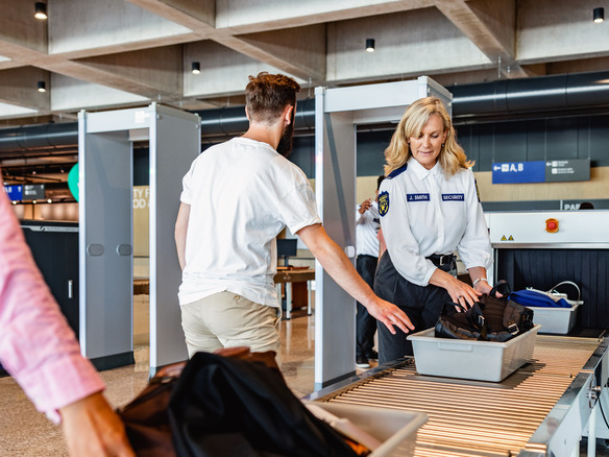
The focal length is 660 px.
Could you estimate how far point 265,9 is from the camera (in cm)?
683

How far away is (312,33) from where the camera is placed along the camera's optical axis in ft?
28.2

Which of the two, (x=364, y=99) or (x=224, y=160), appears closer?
(x=224, y=160)

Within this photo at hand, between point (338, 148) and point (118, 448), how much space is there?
3.37m

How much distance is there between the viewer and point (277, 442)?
2.51 feet

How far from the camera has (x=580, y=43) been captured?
24.5 ft

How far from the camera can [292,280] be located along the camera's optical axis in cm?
773

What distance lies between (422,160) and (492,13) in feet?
16.9

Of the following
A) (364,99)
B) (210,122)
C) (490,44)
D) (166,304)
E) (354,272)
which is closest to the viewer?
(354,272)

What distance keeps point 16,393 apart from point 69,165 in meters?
12.3

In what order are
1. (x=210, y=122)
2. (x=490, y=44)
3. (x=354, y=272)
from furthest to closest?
(x=210, y=122) > (x=490, y=44) > (x=354, y=272)

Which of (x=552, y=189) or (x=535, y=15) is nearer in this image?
(x=535, y=15)

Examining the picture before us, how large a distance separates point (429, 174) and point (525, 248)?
131 centimetres

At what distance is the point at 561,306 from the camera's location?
2.88 metres

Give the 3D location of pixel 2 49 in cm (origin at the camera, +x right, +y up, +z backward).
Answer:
(-354, 210, -779)

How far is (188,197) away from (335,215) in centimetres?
179

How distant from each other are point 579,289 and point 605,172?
703 centimetres

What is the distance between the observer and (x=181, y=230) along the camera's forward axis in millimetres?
2330

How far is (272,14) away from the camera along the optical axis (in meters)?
6.79

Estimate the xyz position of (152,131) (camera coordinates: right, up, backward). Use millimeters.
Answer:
(-1119, 712, -4887)

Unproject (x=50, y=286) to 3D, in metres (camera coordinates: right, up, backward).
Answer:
(-2.15, -0.49, -5.64)

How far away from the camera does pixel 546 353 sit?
233cm
